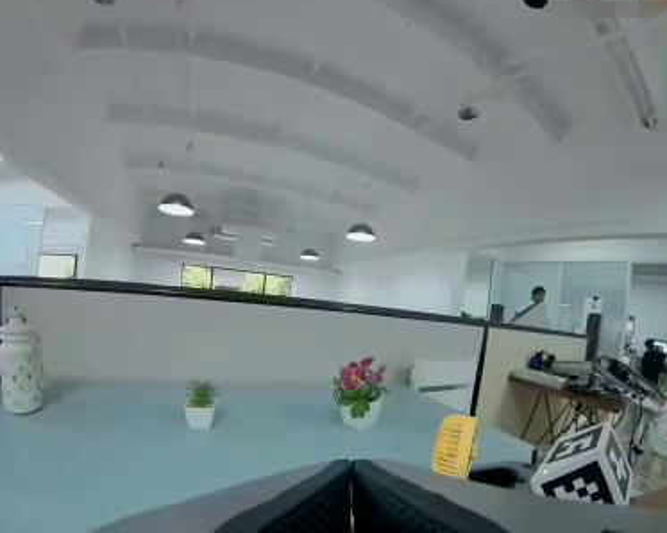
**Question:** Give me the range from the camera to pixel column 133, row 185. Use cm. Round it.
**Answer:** About 487 cm

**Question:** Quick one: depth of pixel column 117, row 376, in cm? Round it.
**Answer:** About 56 cm

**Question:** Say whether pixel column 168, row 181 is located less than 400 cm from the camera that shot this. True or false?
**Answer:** False

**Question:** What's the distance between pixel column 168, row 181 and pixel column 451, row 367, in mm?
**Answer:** About 5909 mm

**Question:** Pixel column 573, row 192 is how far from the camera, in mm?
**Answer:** About 2777 mm

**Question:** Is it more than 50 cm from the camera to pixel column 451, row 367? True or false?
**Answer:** True

